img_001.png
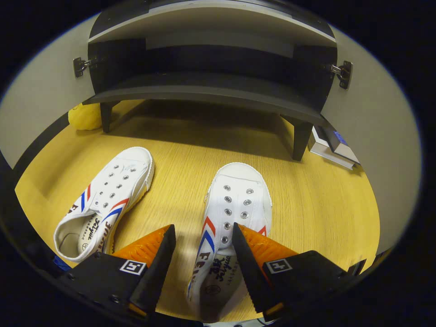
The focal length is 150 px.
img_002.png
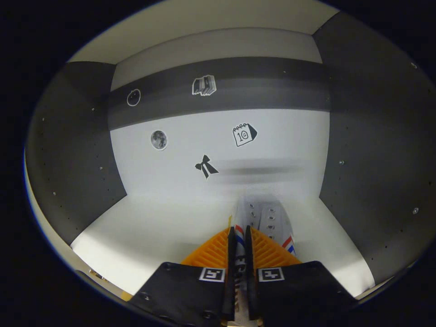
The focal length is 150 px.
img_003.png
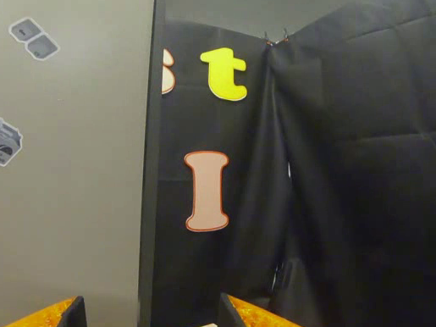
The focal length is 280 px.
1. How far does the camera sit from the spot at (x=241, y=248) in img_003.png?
The spot at (x=241, y=248) in img_003.png appears at a camera distance of 99.6 cm.
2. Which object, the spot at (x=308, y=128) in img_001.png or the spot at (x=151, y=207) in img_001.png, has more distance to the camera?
From the camera's viewpoint, the farther of the spot at (x=308, y=128) in img_001.png and the spot at (x=151, y=207) in img_001.png is the spot at (x=308, y=128) in img_001.png.
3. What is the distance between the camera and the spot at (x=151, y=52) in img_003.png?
The spot at (x=151, y=52) in img_003.png lies at roughly 34.3 cm from the camera.
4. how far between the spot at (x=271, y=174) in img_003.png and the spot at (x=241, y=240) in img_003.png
As the crow flies, the spot at (x=271, y=174) in img_003.png to the spot at (x=241, y=240) in img_003.png is 31.1 cm.
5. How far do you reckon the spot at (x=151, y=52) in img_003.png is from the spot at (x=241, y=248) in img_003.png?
The actual distance between the spot at (x=151, y=52) in img_003.png and the spot at (x=241, y=248) in img_003.png is close to 86.9 cm.
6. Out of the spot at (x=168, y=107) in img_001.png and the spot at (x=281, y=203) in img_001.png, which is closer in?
Between the spot at (x=168, y=107) in img_001.png and the spot at (x=281, y=203) in img_001.png, the one more in the foreground is the spot at (x=281, y=203) in img_001.png.
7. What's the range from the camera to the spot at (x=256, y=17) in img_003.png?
The picture puts the spot at (x=256, y=17) in img_003.png at a depth of 122.2 cm.
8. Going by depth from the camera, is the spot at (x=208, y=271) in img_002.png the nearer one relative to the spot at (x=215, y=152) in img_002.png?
yes
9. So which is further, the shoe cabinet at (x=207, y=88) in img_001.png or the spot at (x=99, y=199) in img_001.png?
Between the shoe cabinet at (x=207, y=88) in img_001.png and the spot at (x=99, y=199) in img_001.png, the more distant from the lens is the shoe cabinet at (x=207, y=88) in img_001.png.
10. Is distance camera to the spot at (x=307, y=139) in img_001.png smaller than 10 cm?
no
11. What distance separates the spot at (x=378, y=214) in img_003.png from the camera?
The z-distance from the camera to the spot at (x=378, y=214) in img_003.png is 64.0 cm.
